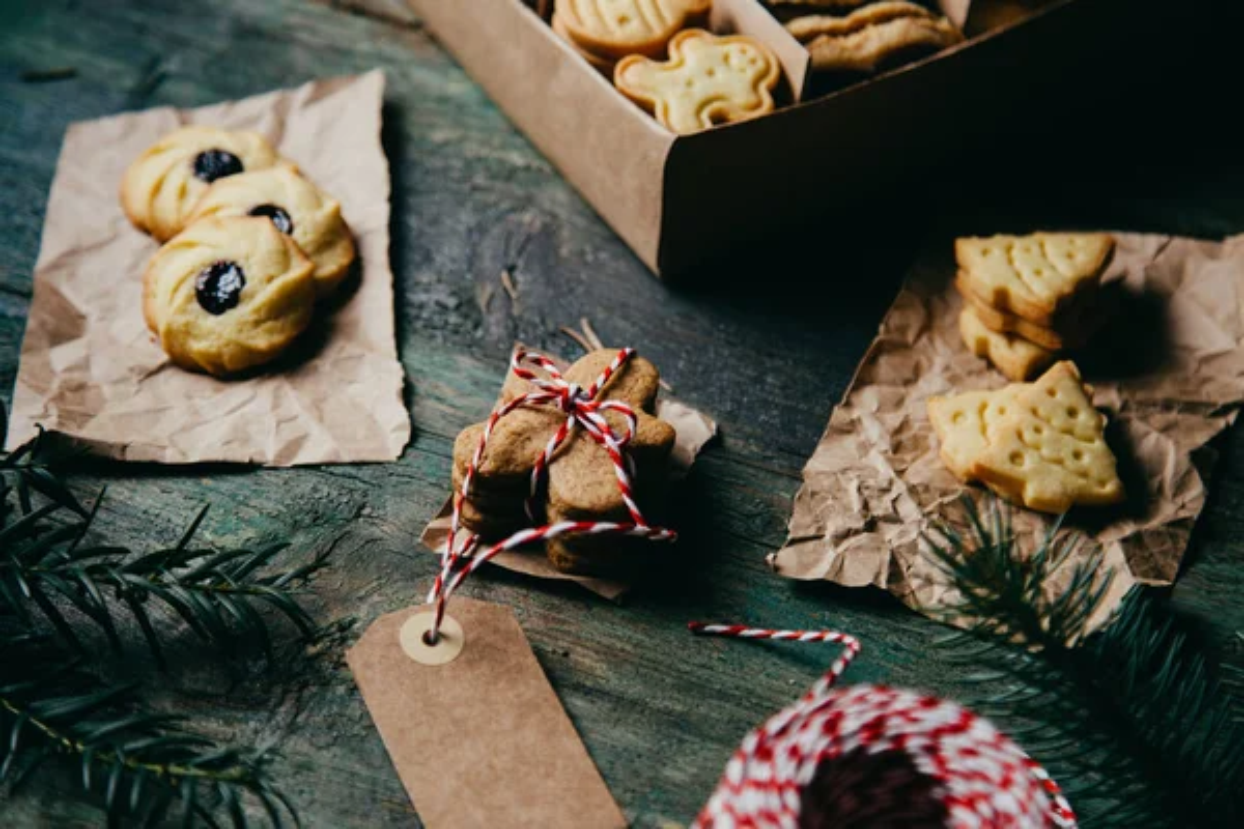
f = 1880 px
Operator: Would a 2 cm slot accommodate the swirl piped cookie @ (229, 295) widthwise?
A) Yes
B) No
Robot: B
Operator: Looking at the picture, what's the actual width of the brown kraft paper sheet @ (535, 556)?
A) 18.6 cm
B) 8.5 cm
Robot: B
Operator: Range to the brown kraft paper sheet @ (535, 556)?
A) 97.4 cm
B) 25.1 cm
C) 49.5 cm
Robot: C
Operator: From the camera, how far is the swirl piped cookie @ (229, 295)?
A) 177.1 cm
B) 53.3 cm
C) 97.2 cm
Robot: B
